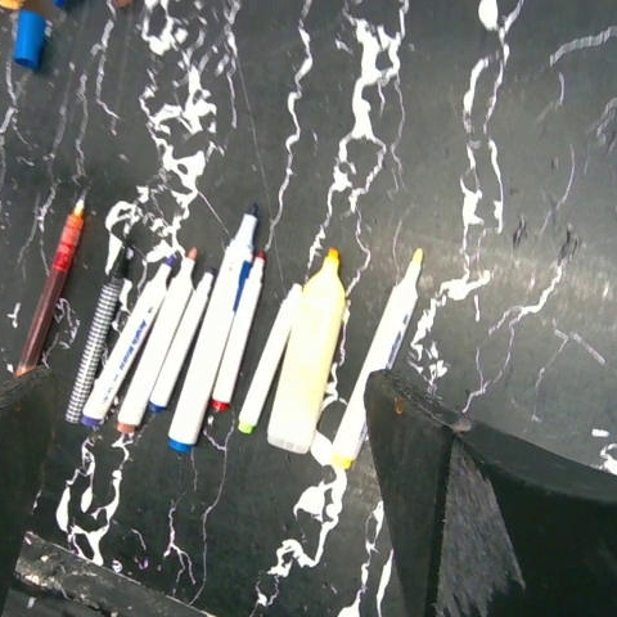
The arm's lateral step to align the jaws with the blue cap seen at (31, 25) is 123 mm to the left.
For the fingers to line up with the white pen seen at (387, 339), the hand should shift 81 mm to the right.
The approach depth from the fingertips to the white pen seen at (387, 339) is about 80 mm.
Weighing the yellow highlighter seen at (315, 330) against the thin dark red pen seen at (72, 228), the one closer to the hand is the yellow highlighter.
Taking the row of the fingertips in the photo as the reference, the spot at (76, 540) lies below it.
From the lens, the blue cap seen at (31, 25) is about 359 mm away.
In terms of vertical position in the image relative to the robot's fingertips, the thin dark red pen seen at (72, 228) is further up.
